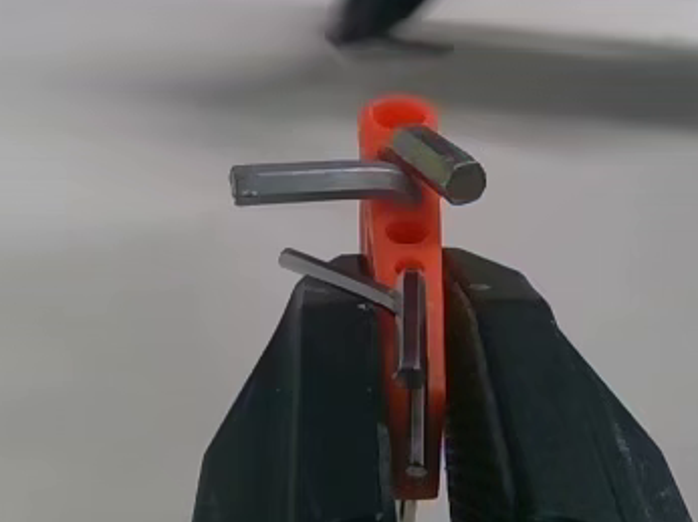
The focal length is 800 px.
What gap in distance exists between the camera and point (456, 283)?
0.086m

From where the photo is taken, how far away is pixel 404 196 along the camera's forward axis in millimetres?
87

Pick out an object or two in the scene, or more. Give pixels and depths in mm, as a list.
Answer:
- red holder (404, 258): 85 mm

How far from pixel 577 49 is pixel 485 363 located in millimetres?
326

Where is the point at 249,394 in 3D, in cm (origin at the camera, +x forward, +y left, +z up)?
(7.1, 0.9, -1.2)

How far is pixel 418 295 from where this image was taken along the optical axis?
8.2 centimetres

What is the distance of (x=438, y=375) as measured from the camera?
0.080m

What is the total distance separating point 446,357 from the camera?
0.275ft

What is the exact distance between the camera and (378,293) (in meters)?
0.082

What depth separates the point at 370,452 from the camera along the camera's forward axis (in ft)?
0.212

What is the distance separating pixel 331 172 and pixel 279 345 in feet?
0.066

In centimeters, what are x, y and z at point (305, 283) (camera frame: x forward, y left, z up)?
(8.4, 0.5, -0.2)

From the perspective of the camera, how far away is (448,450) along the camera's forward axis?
0.275 ft
